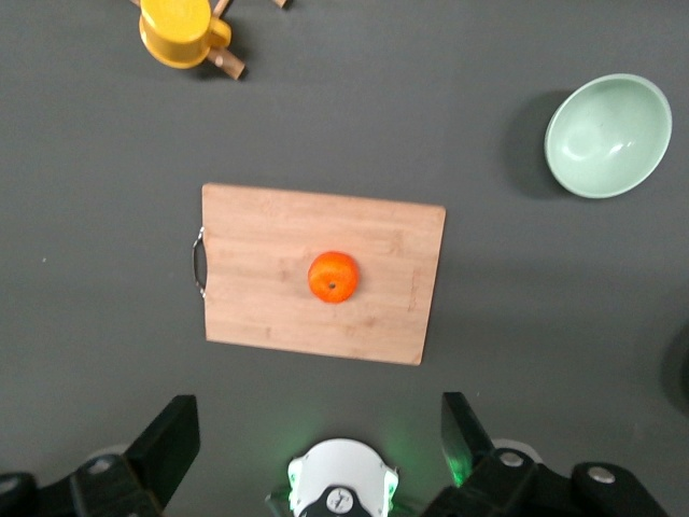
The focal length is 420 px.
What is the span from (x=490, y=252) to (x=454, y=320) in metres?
0.112

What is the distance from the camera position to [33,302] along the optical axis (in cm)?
65.6

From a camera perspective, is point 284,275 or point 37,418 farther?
point 37,418

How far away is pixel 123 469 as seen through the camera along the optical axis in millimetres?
104

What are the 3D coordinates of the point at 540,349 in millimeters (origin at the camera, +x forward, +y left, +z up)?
(617, -287, -128)

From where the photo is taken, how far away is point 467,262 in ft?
1.918

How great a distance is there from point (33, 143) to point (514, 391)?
788mm

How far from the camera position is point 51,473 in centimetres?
76.4

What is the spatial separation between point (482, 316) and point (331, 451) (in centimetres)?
33.1

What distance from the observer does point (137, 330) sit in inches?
25.88

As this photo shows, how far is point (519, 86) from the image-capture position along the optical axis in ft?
1.680

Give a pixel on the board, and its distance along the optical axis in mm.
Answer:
(258, 292), 611 mm

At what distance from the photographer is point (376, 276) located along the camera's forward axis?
1.931 feet

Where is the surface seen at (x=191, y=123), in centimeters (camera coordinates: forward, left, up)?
(55.4, 20.9, 18.7)

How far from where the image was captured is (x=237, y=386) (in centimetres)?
67.6

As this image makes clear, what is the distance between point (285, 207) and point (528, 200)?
1.066 ft

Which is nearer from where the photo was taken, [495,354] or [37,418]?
[495,354]

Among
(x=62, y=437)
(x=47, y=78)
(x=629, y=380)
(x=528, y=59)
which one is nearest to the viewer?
(x=528, y=59)
